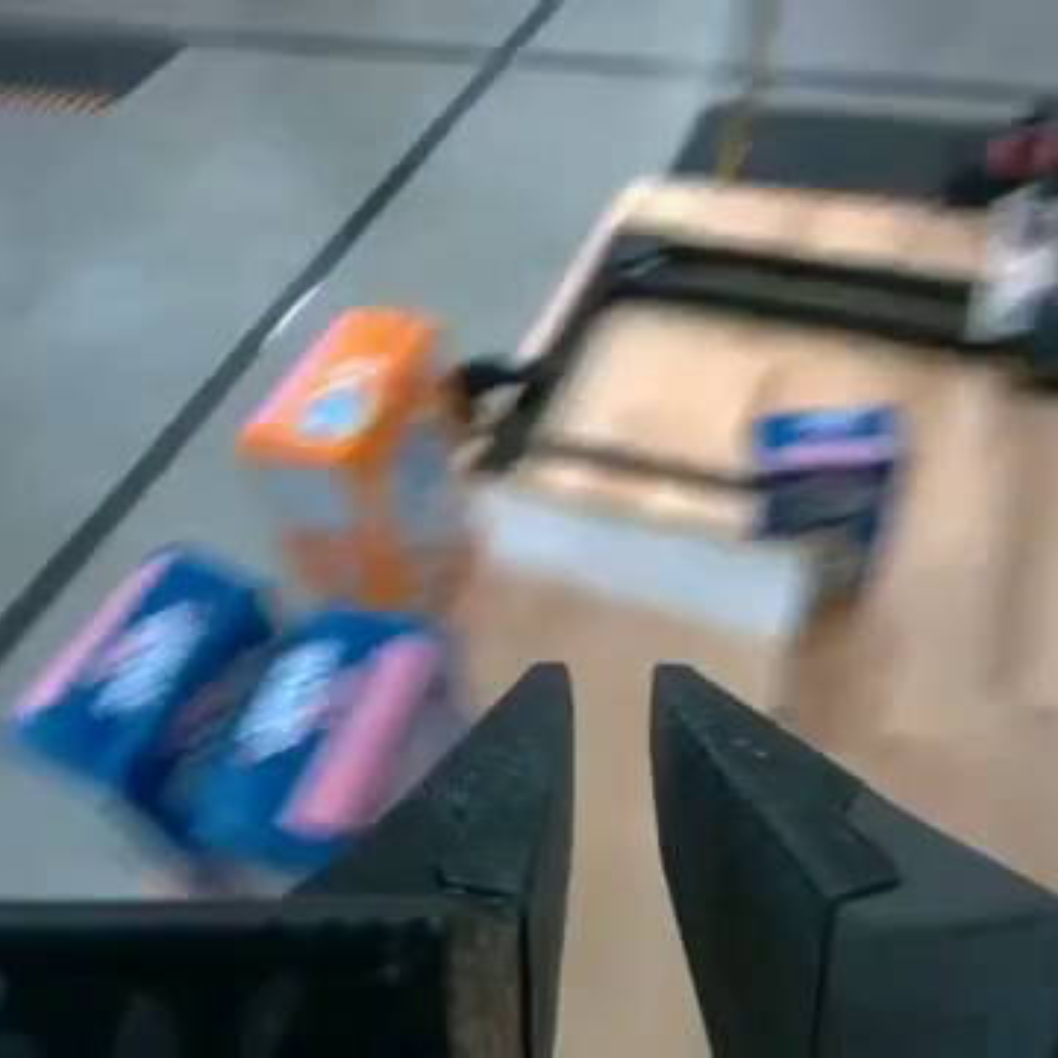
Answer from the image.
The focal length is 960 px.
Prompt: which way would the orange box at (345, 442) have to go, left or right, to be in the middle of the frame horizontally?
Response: right

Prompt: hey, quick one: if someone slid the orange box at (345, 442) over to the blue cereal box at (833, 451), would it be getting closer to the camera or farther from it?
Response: farther

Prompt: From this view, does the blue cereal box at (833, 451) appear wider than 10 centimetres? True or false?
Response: false

